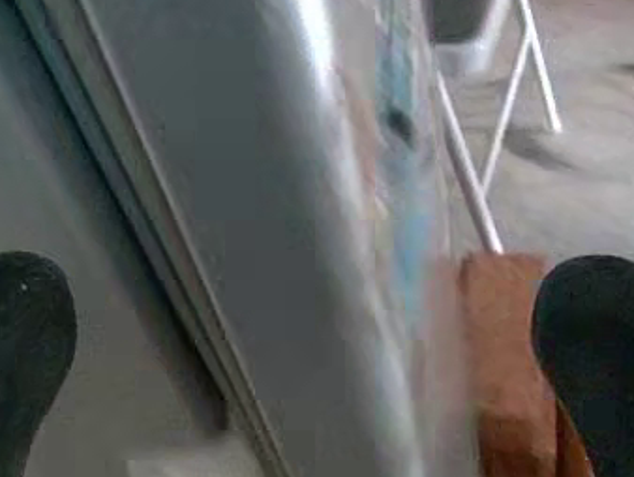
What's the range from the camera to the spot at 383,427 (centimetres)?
14.9 cm.

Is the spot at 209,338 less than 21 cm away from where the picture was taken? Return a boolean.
True

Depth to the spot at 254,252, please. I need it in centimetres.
11.7 cm.

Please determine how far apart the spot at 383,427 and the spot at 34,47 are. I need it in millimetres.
96 mm.

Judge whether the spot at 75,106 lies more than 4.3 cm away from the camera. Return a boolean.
True

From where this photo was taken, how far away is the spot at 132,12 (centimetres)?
9.4 cm.

